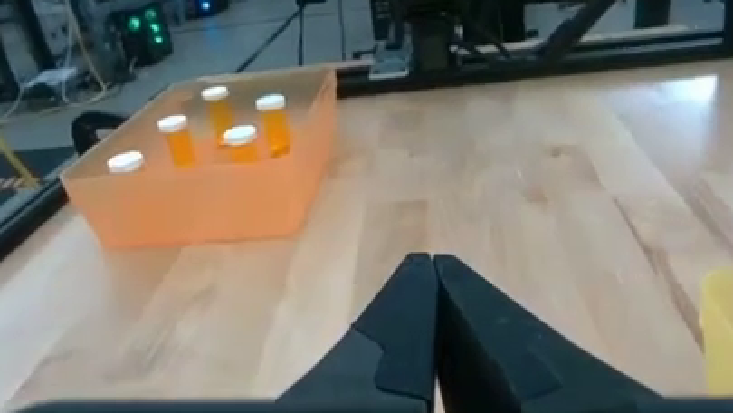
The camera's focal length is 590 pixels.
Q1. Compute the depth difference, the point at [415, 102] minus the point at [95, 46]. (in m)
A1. -3.27

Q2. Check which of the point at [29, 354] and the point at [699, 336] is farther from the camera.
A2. point at [29, 354]

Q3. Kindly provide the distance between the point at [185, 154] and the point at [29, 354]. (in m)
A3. 0.23

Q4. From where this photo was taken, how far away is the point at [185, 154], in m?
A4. 0.55

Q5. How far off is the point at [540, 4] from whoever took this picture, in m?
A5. 1.00

